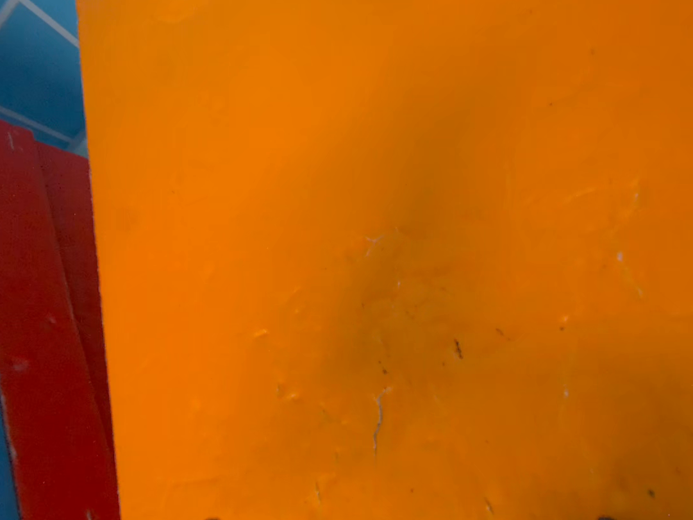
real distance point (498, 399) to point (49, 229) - 0.27 m
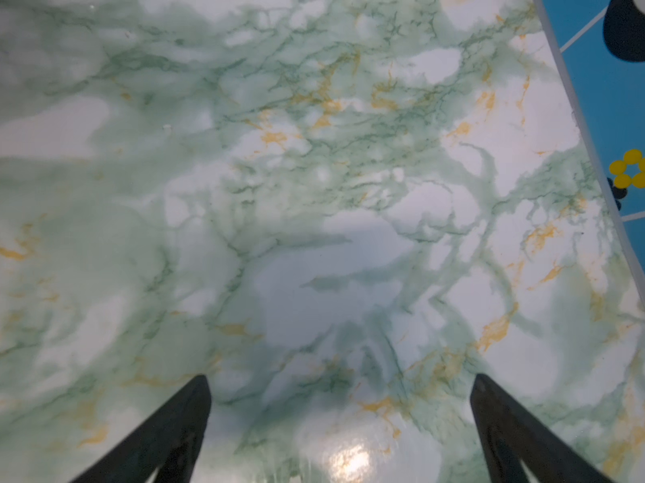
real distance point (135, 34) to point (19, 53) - 0.05 m
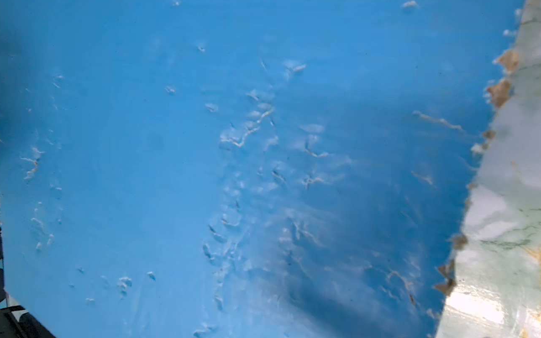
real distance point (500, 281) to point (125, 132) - 0.23 m
